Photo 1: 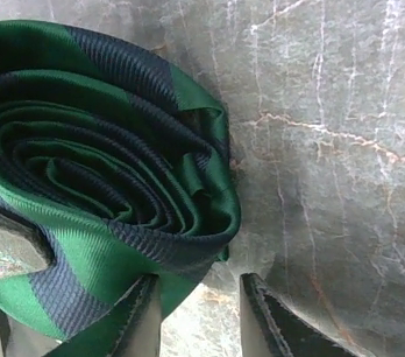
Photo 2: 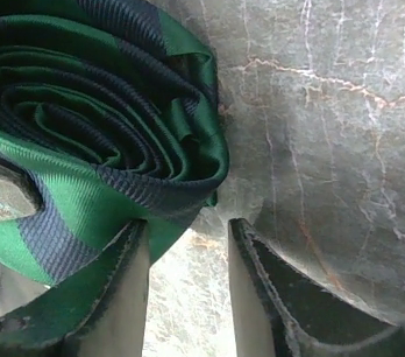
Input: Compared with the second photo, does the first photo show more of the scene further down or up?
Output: Up
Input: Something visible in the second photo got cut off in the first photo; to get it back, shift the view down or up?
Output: Down
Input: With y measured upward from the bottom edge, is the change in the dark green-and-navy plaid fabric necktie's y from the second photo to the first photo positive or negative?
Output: Negative
